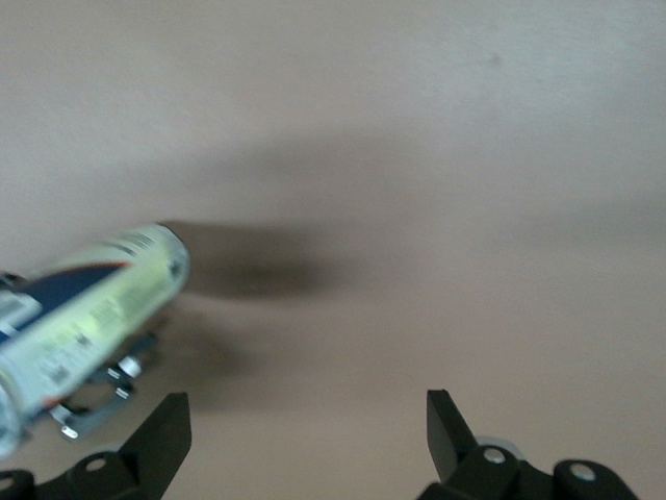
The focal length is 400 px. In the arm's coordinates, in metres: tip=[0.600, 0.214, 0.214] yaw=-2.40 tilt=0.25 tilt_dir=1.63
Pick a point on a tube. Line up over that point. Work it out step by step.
Tube: pixel (88, 311)
Spot straight below the gripper: (358, 244)
Gap right in the picture ≈ -0.165 m
Gap up in the picture ≈ -0.009 m
Picture right, in the arm's axes = (cos(yaw), sin(yaw)) = (cos(-2.40), sin(-2.40)) = (-0.737, -0.675)
Picture up, in the arm's axes = (-sin(yaw), cos(yaw)) = (0.675, -0.737)
Move = gap right × picture right + gap up × picture up = -0.165 × (-0.737, -0.675) + (-0.009) × (0.675, -0.737) = (0.116, 0.118) m
New position = tip + move = (0.600, 0.214) + (0.116, 0.118) = (0.716, 0.332) m
Distance to move = √(0.116² + 0.118²) = 0.165 m
Lined up before moving (within 0.02 m)? 0.165 ≥ 0.02, so no
